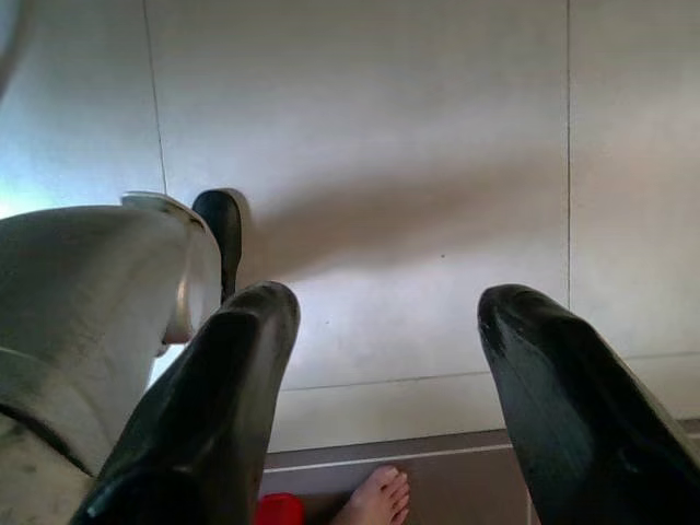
Can you tell me which is farther away, the spot at pixel (483, 340) or the spot at pixel (418, 345)? Use a full sentence.
From the camera's viewpoint, the farther of the spot at pixel (483, 340) and the spot at pixel (418, 345) is the spot at pixel (418, 345).
Need the farther of the spot at pixel (621, 376) and the spot at pixel (468, 231) from the camera. Use a full sentence.
Looking at the spot at pixel (621, 376) and the spot at pixel (468, 231), the one further back is the spot at pixel (468, 231).
Is the camera closer to the spot at pixel (57, 120) than to the spot at pixel (438, 408)? Return a boolean.
true
What's the camera depth reading for the spot at pixel (470, 95), in centimeters? Use a full sentence.
The distance between the lens and the spot at pixel (470, 95) is 60.5 cm.
What is the distance between the spot at pixel (57, 120) and the spot at pixel (470, 95), measured point to point, in centimeters? Use a full sentence.
A straight line from the spot at pixel (57, 120) to the spot at pixel (470, 95) would be 56.2 cm long.
